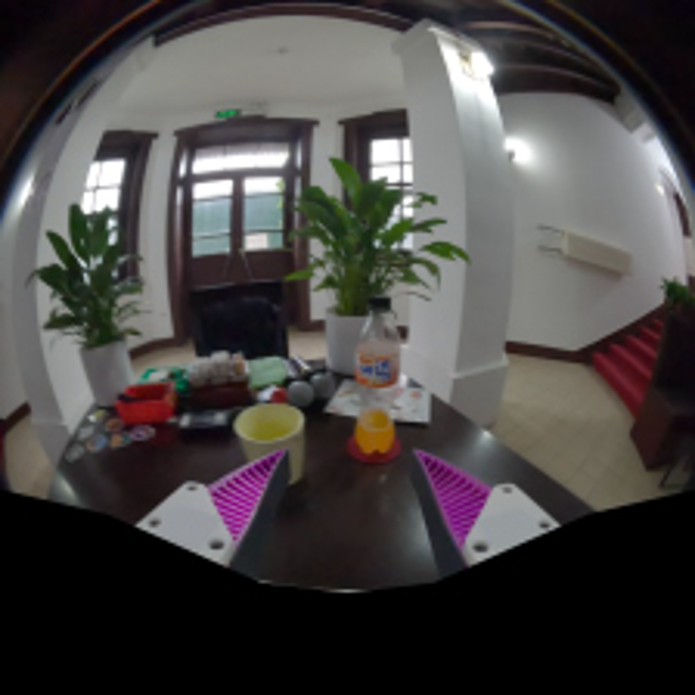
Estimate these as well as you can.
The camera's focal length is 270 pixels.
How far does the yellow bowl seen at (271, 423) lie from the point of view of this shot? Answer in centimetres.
42.8 centimetres

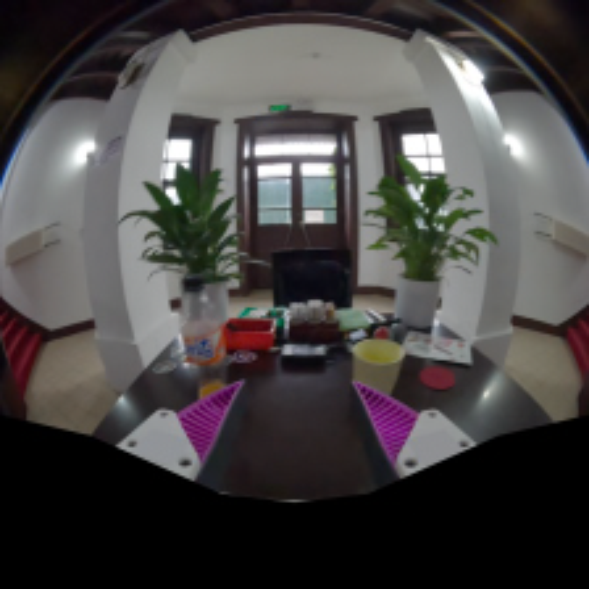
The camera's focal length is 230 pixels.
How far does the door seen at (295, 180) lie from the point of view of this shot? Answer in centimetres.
411.3 centimetres

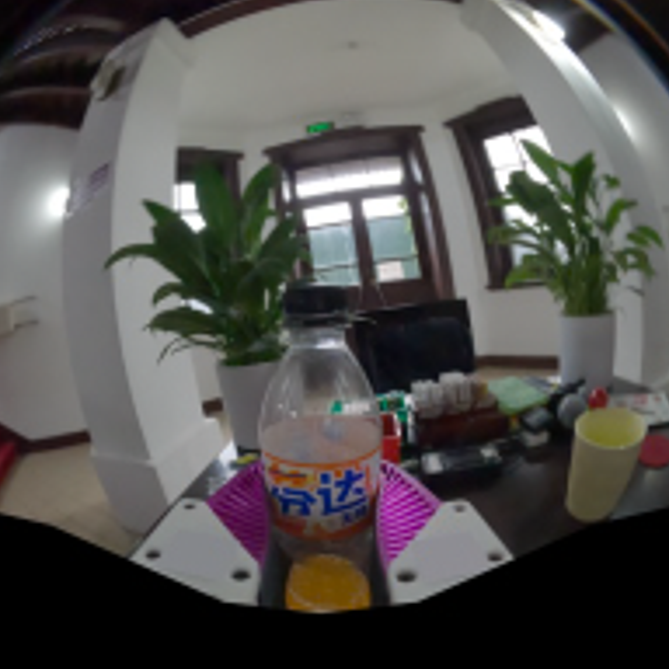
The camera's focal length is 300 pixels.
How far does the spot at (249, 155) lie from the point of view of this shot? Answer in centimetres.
384.5 centimetres

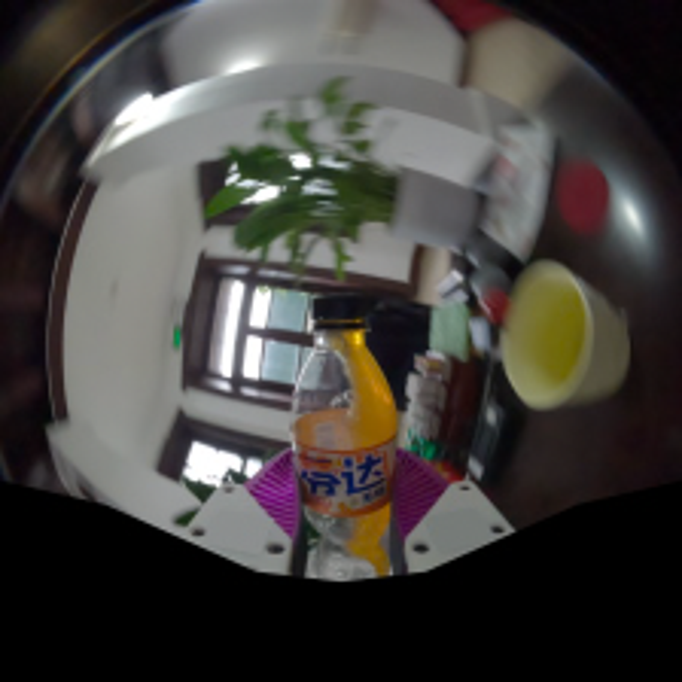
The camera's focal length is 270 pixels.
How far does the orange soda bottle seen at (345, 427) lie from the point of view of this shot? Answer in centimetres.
9.9 centimetres

